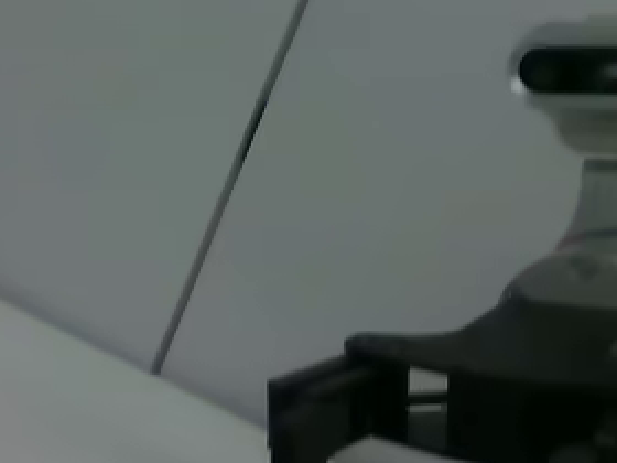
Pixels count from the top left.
In this image, the depth of point (x=93, y=265) is roughly thirty-six inches.
In camera coordinates, point (x=399, y=95) has a depth of thirty-four inches.
Point (x=239, y=404) lies at roughly thirty-five inches from the camera.
Measured from the camera, point (x=170, y=420) is thirty-three inches away.
Between point (x=399, y=95) and point (x=170, y=420), the distance is ten inches.
Measured in 3D, the distance from point (x=430, y=298) to point (x=239, y=404) is six inches.
